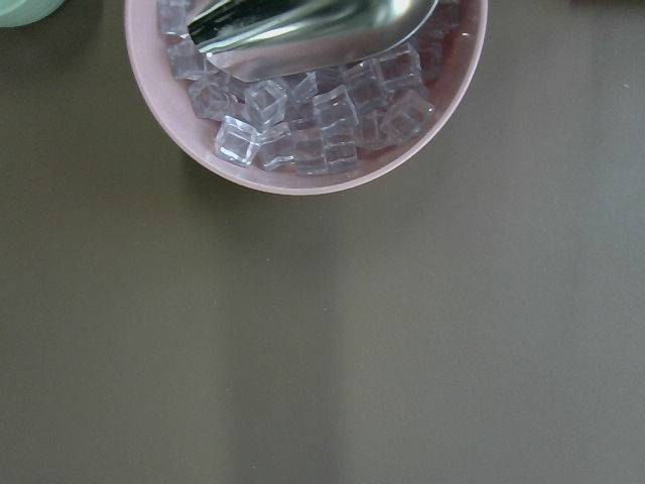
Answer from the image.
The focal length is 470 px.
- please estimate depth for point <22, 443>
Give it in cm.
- Roughly 38.2 cm.
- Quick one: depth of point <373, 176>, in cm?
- 25.4 cm from the camera.
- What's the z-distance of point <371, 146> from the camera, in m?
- It's 0.291 m away.
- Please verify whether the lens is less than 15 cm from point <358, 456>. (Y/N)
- N
